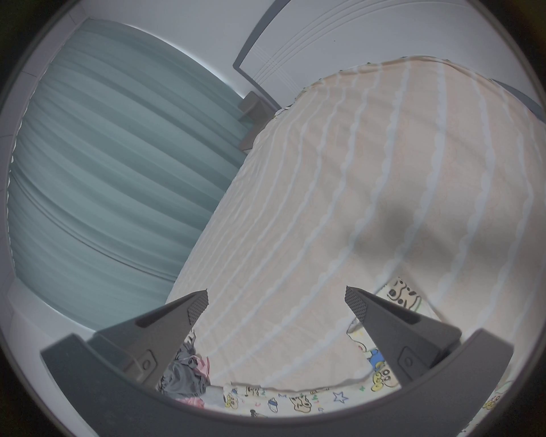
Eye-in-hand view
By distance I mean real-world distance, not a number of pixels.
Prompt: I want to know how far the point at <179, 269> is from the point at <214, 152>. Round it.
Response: ~1.12 m

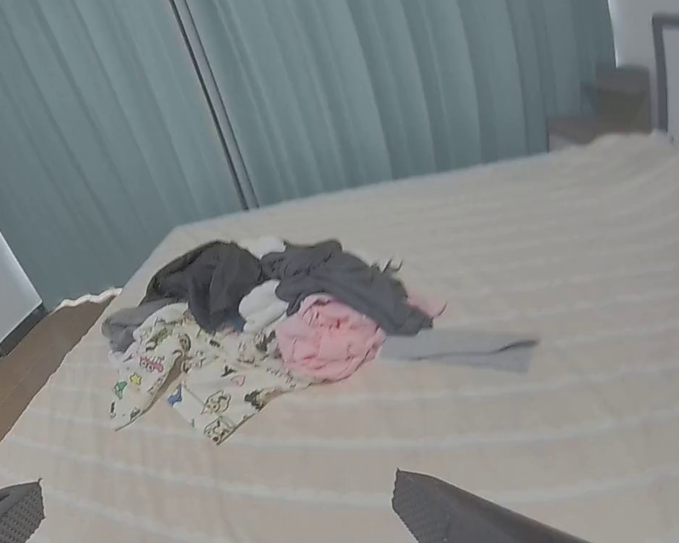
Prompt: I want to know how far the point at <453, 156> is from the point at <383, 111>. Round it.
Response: ~0.35 m

